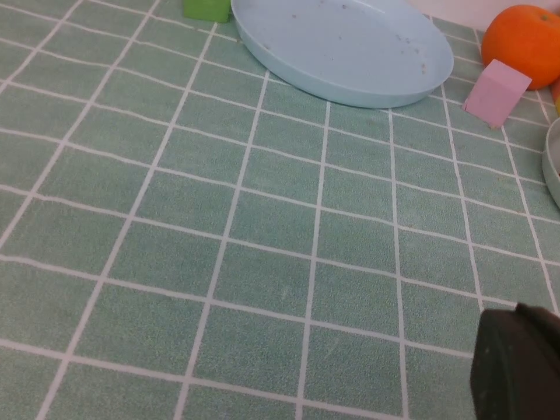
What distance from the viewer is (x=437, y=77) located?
412mm

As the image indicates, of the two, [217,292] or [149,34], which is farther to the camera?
[149,34]

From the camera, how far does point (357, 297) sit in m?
0.262

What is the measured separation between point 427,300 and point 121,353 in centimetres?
15.2

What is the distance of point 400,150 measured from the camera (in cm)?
36.0

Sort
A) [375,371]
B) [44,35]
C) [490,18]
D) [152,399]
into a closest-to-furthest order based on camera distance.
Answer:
[152,399] → [375,371] → [44,35] → [490,18]

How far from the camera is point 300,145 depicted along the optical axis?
0.338 meters

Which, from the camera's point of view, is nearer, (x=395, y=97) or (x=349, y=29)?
(x=395, y=97)

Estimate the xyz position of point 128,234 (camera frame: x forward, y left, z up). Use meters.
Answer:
(0.258, 0.072, -0.012)

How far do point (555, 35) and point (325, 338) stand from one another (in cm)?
34.8

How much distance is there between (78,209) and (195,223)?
0.055 m

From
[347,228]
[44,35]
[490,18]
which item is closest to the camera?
[347,228]

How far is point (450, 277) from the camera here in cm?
28.7

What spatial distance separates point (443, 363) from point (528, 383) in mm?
170

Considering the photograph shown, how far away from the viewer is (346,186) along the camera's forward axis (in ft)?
1.050

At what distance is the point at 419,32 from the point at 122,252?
1.106 ft

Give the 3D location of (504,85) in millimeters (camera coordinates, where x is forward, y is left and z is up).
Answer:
(390, -169, 94)

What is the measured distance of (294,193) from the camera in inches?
12.01

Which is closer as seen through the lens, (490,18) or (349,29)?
(349,29)

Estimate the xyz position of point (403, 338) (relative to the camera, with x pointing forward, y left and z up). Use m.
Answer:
(0.251, -0.060, -0.062)

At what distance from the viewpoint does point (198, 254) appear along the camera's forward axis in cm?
25.8

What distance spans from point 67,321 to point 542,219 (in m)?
0.291

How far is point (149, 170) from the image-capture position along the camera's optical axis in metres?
0.291
